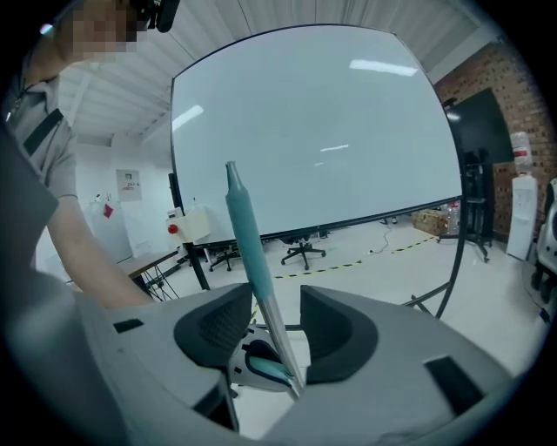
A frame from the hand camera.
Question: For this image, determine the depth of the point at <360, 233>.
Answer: 220.8 cm.

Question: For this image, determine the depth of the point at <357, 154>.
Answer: 31.3 cm.

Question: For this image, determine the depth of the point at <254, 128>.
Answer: 34.2 cm.

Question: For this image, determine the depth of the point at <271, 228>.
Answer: 39.7 cm.

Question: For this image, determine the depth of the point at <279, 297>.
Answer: 118.1 cm.

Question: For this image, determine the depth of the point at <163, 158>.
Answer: 201.7 cm.

